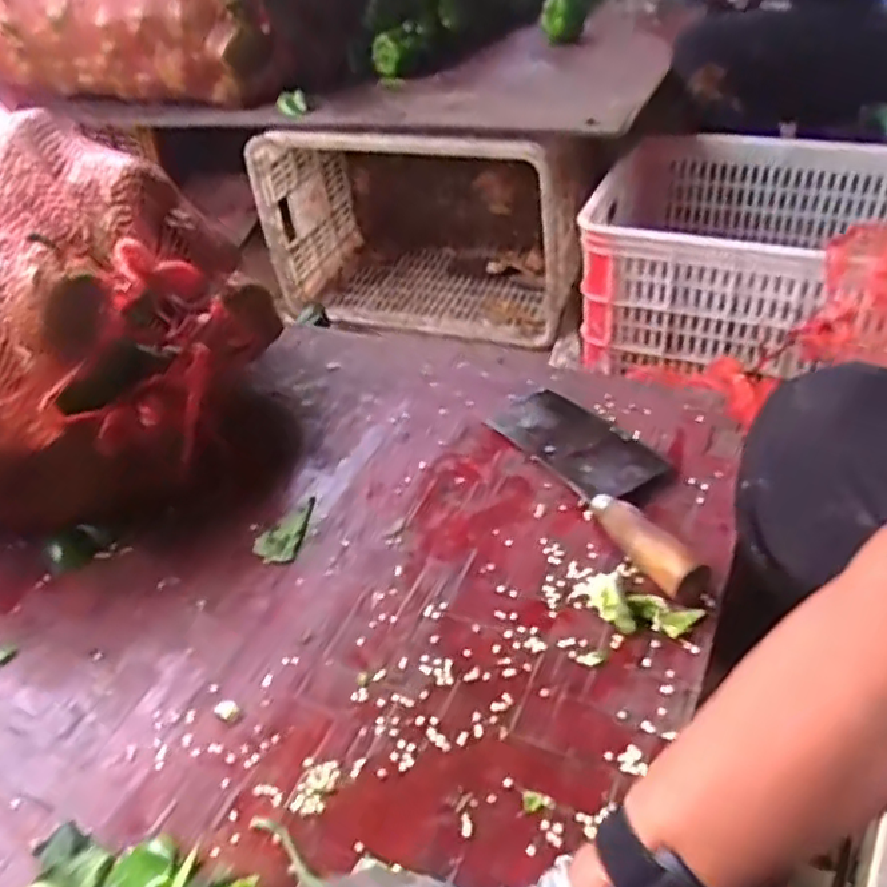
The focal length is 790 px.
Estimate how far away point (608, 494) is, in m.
0.59
